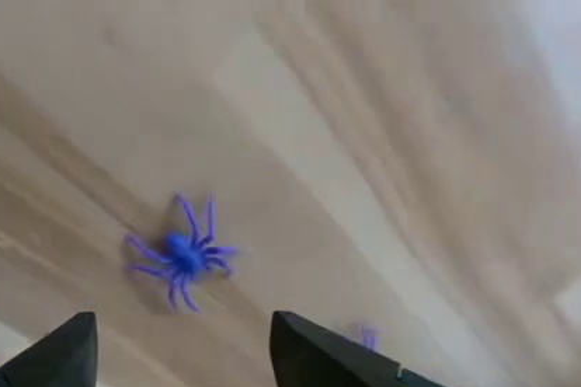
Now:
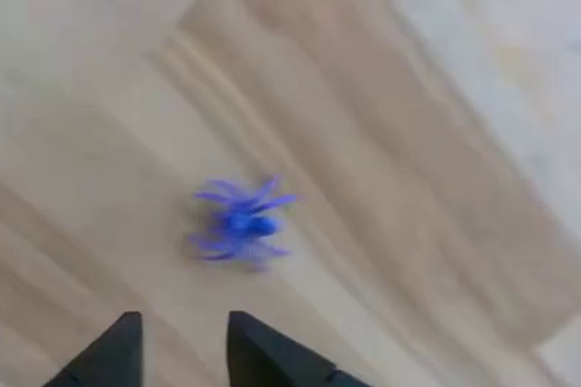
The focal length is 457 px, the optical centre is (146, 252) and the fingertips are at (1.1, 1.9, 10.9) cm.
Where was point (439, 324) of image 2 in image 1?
[482, 281]
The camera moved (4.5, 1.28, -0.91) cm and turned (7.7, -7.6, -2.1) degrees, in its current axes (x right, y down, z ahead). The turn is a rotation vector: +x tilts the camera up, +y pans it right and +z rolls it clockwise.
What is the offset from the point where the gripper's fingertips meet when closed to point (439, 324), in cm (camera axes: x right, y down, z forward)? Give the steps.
Same point in image 1: (482, 281)
Lens distortion: small
Corrected for the turn = (482, 281) rotated by (-7.7, 7.6, 2.1) degrees = (592, 366)
Disparity in x = 592 − 439 = 153 px
Pixels from centre = 592 − 146 = 446 px
Depth = (focal length × move right − pixels from centre × move ahead) ÷ disparity = (457 × 4.5 − 446 × (-0.91)) ÷ 153 = (2056.5 − (-405.86)) ÷ 153 = 2462.36 ÷ 153 = 16.1 cm
Right of the camera ≈ 10.5 cm
Down from the camera ≈ 2.6 cm
Offset = (right, down, depth) − fingertips = (10.5, 2.6, 16.1) − (1.1, 1.9, 10.9) = (9.4, 0.7, 5.2) cm
Between the fingers? no
